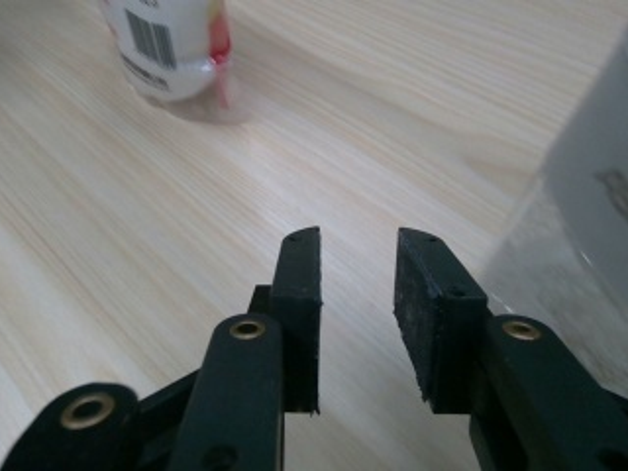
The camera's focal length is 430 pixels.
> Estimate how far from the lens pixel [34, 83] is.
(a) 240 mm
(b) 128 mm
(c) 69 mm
a
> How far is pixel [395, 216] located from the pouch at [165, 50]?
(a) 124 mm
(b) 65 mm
a
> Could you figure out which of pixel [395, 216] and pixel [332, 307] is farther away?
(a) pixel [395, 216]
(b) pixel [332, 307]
a
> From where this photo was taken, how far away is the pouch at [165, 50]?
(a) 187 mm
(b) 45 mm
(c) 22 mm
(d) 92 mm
a
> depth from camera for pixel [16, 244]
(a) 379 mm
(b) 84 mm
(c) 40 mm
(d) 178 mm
d
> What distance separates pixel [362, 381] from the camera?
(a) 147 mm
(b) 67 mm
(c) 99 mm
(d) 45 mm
a
